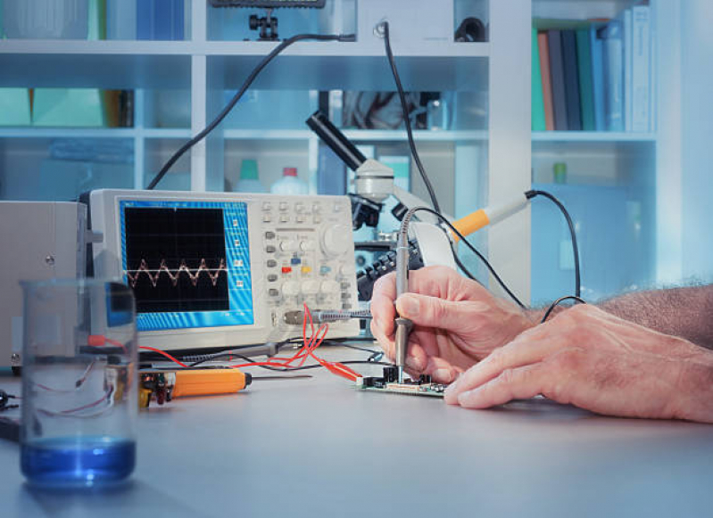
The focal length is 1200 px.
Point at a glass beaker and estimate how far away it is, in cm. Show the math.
Position in the image: (78, 382)
Endpoints: (78, 484), (79, 279)
Span in pixels = √((79 - 78)² + (484 - 279)²) = 205 px
Physical span ≈ 15.4 cm
Distance = focal length × physical span / span in pixels = 1200 × 15.4 / 205 = 90.1 cm
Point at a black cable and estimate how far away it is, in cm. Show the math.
Position in the image: (241, 93)
Endpoints: (146, 187), (352, 34)
Span in pixels = √((352 - 146)² + (187 - 34)²) = 257 px
Physical span ≈ 37.3 cm
Distance = focal length × physical span / span in pixels = 1200 × 37.3 / 257 = 174.2 cm
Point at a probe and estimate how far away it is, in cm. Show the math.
Position in the image: (400, 291)
Endpoints: (400, 382), (405, 217)
Span in pixels = √((405 - 400)² + (382 - 217)²) = 165 px
Physical span ≈ 17.1 cm
Distance = focal length × physical span / span in pixels = 1200 × 17.1 / 165 = 124.4 cm
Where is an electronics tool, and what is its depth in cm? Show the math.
Position in the image: (227, 262)
Endpoints: (95, 254), (355, 275)
Span in pixels = √((355 - 95)² + (275 - 254)²) = 261 px
Physical span ≈ 33.5 cm
Distance = focal length × physical span / span in pixels = 1200 × 33.5 / 261 = 154.0 cm
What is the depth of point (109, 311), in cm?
90.1
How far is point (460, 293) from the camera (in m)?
1.36
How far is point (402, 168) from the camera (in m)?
2.52
